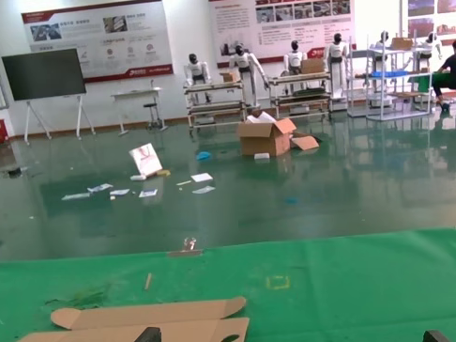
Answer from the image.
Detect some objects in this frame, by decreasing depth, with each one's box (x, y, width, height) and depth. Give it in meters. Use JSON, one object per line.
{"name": "white humanoid robot", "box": [185, 54, 27, 51], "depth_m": 6.431}
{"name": "white small table", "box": [111, 86, 57, 50], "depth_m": 6.425}
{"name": "white humanoid robot", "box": [229, 44, 39, 63], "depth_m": 6.419}
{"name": "white humanoid robot", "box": [283, 40, 25, 54], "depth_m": 6.395}
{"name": "white humanoid robot", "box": [324, 33, 25, 66], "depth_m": 6.280}
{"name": "black display screen", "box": [2, 49, 84, 52], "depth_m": 6.183}
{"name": "white humanoid robot", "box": [418, 32, 25, 38], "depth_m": 6.038}
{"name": "open brown cardboard box", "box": [237, 118, 59, 39], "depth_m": 4.190}

